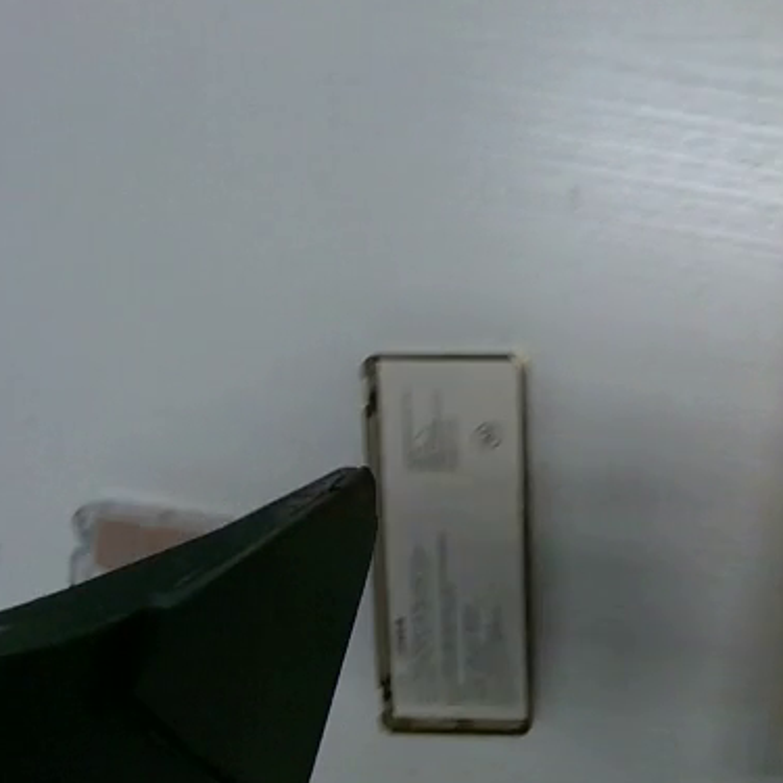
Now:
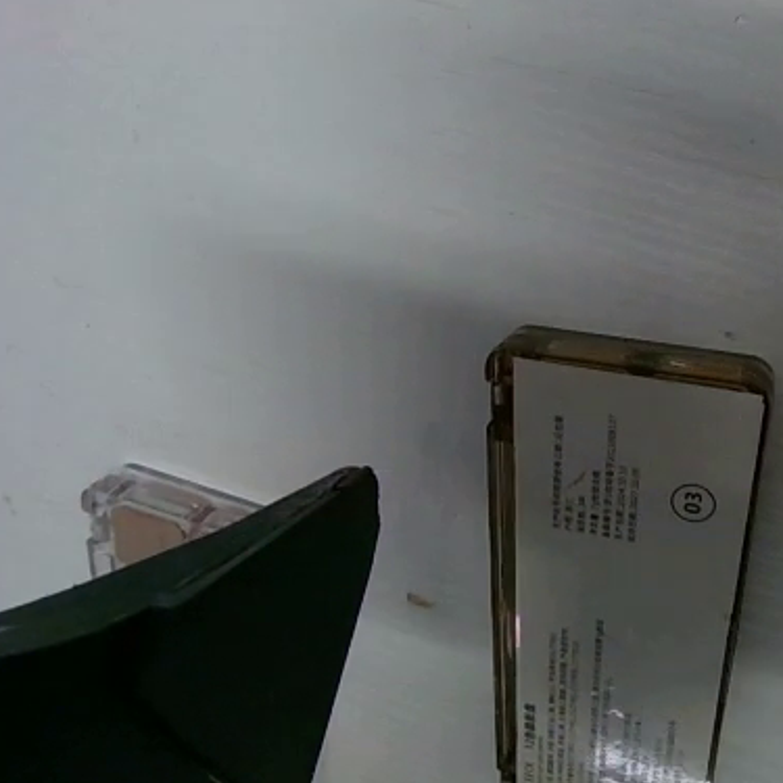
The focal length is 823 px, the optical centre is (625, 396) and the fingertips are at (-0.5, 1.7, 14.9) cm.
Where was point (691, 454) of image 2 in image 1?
[483, 402]
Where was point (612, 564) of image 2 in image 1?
[445, 490]
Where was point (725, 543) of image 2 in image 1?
[510, 460]
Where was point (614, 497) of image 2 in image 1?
[442, 441]
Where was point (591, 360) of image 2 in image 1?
[423, 355]
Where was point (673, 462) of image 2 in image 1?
[473, 410]
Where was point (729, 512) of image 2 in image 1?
[509, 438]
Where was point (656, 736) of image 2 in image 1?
[488, 623]
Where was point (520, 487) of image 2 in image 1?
[385, 446]
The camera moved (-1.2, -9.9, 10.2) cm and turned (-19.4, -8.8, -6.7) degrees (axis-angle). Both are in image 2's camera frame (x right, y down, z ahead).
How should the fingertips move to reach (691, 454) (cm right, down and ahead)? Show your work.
Same point in image 1: (483, 402)
Lens distortion: small
Corrected for the turn = (483, 402) rotated by (19.4, 8.8, 6.7) degrees = (624, 105)
Parallax in y = 105 − 454 = -349 px
Pixels from centre = 105 − 396 = -291 px
Depth = (focal length × move down − pixels from centre × move ahead) / parallax = (823 × (-9.9) − (-291) × 10.2) / (-349) = (-8147.7 − (-2968.2)) / (-349) = -5179.5 / (-349) = 14.8 cm
Right of the camera = (x − centre x) × depth / focal length = (691 − 625) × 14.8 / 823 = 1.2 cm
Down from the camera = (y − centre y) × depth / focal length = (454 − 396) × 14.8 / 823 = 1.0 cm
Offset = (right, down, depth) − fingertips = (1.2, 1.0, 14.8) − (-0.5, 1.7, 14.9) = (1.7, -0.7, -0.1) cm
Between the fingers? yes
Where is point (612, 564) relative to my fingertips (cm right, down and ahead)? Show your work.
Same point in image 1: (445, 490)
Lens distortion: small
Corrected for the turn = (445, 490) rotated by (19.4, 8.8, 6.7) degrees = (579, 194)
Parallax in y = 194 − 564 = -370 px
Pixels from centre = 194 − 396 = -202 px
Depth = (focal length × move down − pixels from centre × move ahead) / parallax = (823 × (-9.9) − (-202) × 10.2) / (-370) = (-8147.7 − (-2060.4)) / (-370) = -6087.3 / (-370) = 16.5 cm
Right of the camera = (x − centre x) × depth / focal length = (612 − 625) × 16.5 / 823 = -0.3 cm
Down from the camera = (y − centre y) × depth / focal length = (564 − 396) × 16.5 / 823 = 3.4 cm
Offset = (right, down, depth) − fingertips = (-0.3, 3.4, 16.5) − (-0.5, 1.7, 14.9) = (0.2, 1.7, 1.6) cm
Between the fingers? no
